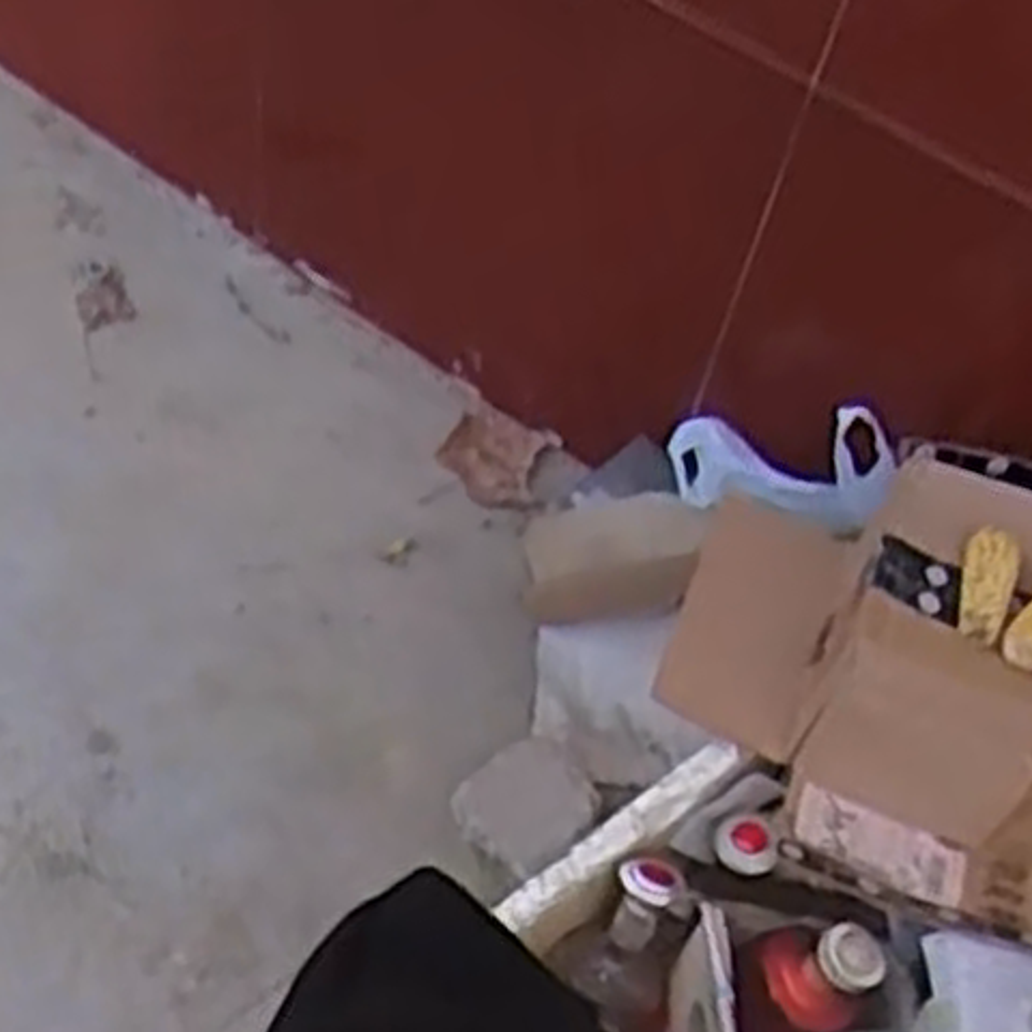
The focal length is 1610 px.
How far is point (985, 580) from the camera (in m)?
1.192
